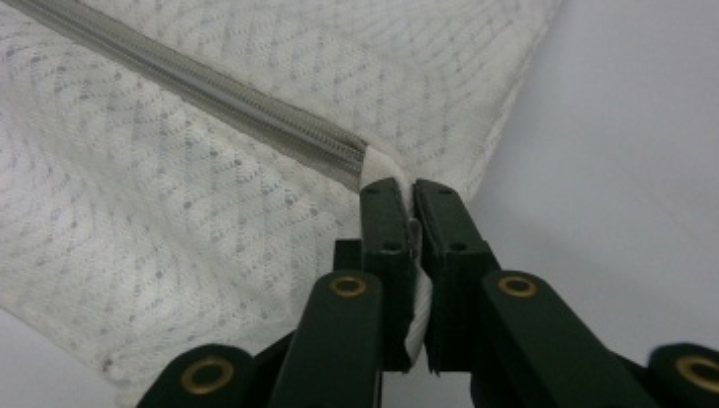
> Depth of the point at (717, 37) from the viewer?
18.8 cm
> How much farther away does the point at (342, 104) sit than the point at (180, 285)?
2.6 cm
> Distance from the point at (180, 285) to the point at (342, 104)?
8.0 cm
